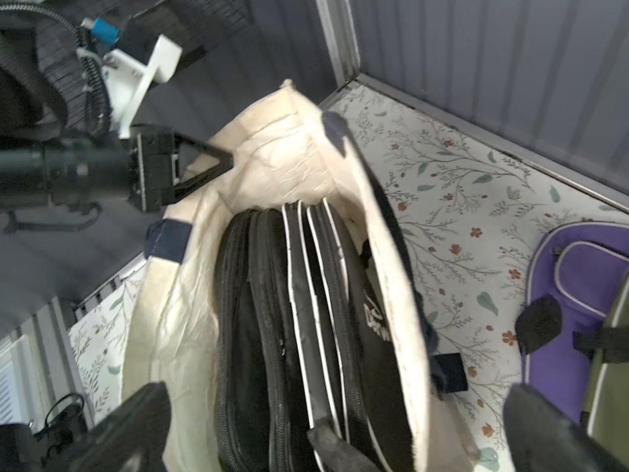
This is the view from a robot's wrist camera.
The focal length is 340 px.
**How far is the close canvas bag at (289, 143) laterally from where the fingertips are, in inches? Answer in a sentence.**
Measured sideways from the fingers, the position of the close canvas bag at (289, 143) is 2.5 inches left.

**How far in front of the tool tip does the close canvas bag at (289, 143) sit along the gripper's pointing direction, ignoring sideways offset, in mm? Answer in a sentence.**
Looking down the gripper's axis, the fingertips are behind the close canvas bag at (289, 143) by 319 millimetres.

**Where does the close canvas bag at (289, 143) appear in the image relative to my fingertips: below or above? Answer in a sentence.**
In the image, the close canvas bag at (289, 143) is above the fingertips.

